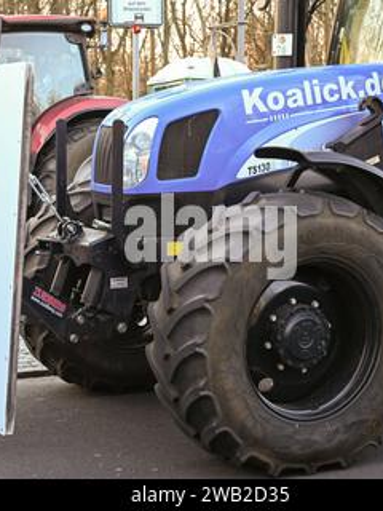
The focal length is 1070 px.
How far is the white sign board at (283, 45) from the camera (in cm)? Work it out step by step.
Opposite edges: (282, 33), (282, 57)
True size ≈ 14.4 cm
Size in pixels = 57 - 33 = 24 px
Distance from the camera = focal length × true size / size in pixels = 1070 × 14.4 / 24 = 642.0 cm
